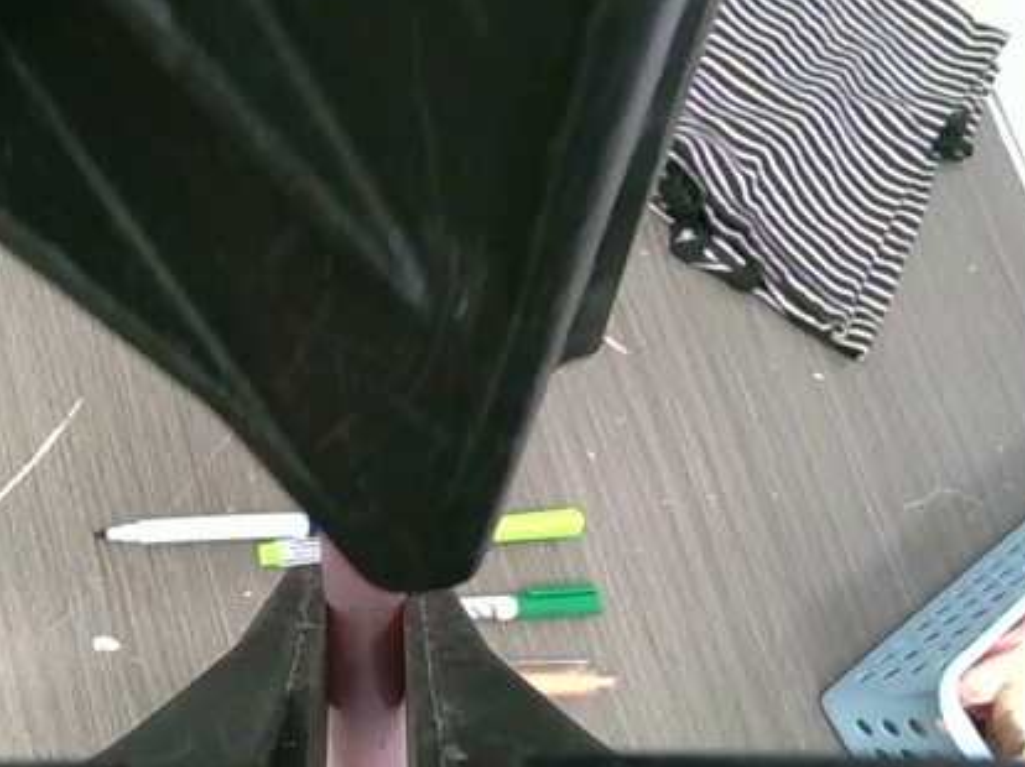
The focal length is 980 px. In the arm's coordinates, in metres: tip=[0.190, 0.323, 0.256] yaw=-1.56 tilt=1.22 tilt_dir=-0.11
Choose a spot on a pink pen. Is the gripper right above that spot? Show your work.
Pink pen: pixel (365, 614)
Where the gripper would land: (164, 706)
Offset right in the image ≈ -0.007 m (measured in the arm's xy plane; from this camera angle, the point appears right of the landing spot)
Offset up in the image ≈ -0.010 m (measured in the arm's xy plane; from this camera angle, the point appears above the landing spot)
Image right, in the arm's axes = (cos(yaw), sin(yaw)) = (cos(-1.56), sin(-1.56)) = (0.011, -1.000)
Image up, in the arm's axes = (-sin(yaw), cos(yaw)) = (1.000, 0.011)
Move = offset right × image right + offset up × image up = -0.007 × (0.011, -1.000) + (-0.010) × (1.000, 0.011) = (-0.010, 0.007) m
Target = tip + move = (0.190, 0.323) + (-0.010, 0.007) = (0.180, 0.330) m
Length of the move = √((-0.010)² + 0.007²) = 0.012 m
Lined up (within 0.02 m)? 0.012 < 0.02, so yes
